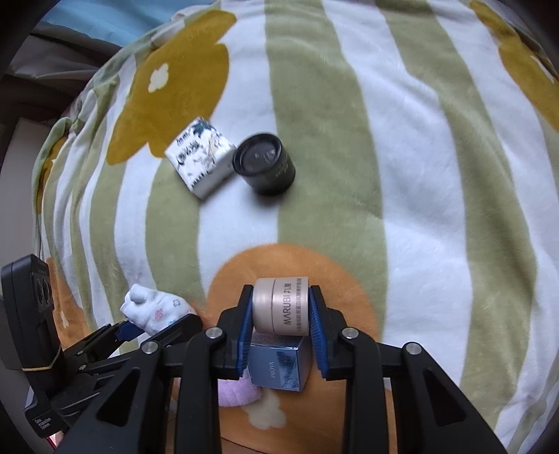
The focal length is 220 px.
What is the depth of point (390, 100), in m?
0.15
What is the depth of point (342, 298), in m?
0.16
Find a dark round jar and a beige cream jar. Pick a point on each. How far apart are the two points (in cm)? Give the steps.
Dark round jar: pixel (266, 164), depth ≈ 16.3 cm
Beige cream jar: pixel (281, 306), depth ≈ 10.5 cm
Difference across the image ≈ 9.4 cm
Depth difference = 16.3 - 10.5 = 5.8 cm
Total distance = √(difference across the image² + depth difference²) = √(9.4² + 5.8²) = 11.0 cm
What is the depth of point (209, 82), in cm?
20.8
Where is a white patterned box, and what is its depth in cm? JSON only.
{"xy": [199, 157], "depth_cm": 18.9}
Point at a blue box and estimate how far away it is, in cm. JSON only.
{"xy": [280, 363], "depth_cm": 11.2}
